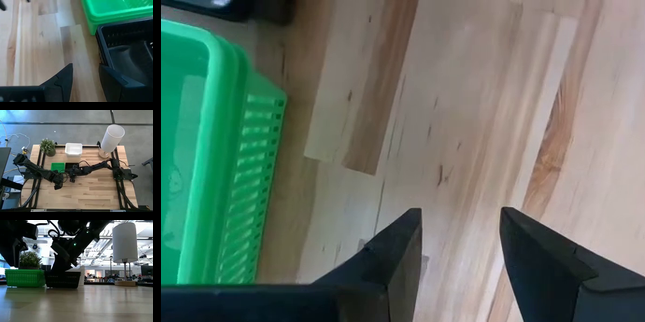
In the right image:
TCP approach offset of the green baskets at [202, 168]	0.8 centimeters
sideways offset of the green baskets at [202, 168] from fingertips	9.8 centimeters left
